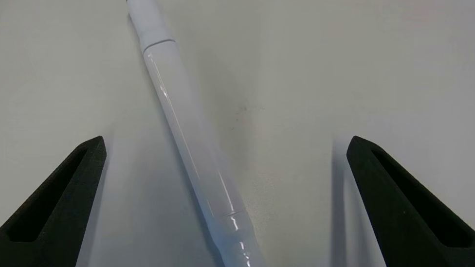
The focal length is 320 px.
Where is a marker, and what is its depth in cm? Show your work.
Location: (220, 202)
Opposite edges: (182, 161), (218, 146)
Size in pixels = √((218 - 182)² + (161 - 146)²) = 39 px
Real size ≈ 1.6 cm
Distance from the camera = focal length × real size / size in pixels = 320 × 1.6 / 39 = 13.1 cm
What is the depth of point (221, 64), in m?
0.162
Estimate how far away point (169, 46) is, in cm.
14.5
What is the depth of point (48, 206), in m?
0.092
